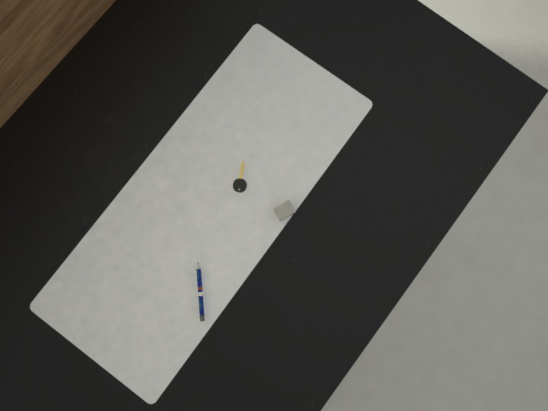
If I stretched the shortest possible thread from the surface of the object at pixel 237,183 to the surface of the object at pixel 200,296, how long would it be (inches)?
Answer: 5.6 inches
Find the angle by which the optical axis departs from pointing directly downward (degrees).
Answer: 9°
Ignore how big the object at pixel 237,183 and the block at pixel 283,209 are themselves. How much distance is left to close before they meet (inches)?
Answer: 2.5 inches
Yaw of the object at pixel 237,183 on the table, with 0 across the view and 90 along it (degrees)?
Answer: 82°
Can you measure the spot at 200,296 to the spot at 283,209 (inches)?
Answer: 8.2 inches
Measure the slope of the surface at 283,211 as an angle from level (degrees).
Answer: 1°
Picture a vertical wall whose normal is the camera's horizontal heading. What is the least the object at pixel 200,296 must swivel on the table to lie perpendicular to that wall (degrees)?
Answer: 8°
